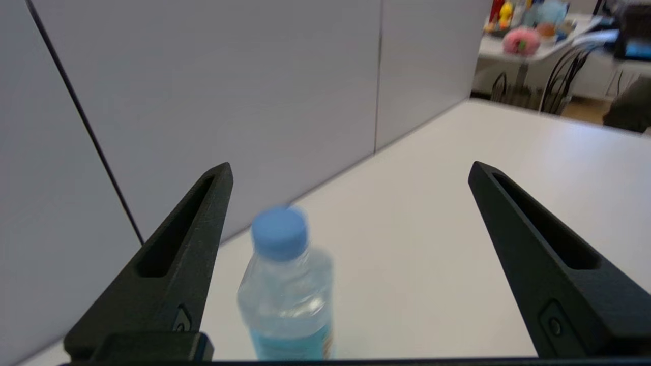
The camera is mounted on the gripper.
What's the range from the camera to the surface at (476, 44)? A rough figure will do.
778 mm.
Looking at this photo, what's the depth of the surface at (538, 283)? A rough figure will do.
83 mm.
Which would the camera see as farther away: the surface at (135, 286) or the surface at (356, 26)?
The surface at (356, 26).
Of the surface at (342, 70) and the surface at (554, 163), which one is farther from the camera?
The surface at (554, 163).
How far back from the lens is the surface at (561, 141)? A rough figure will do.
641 mm.
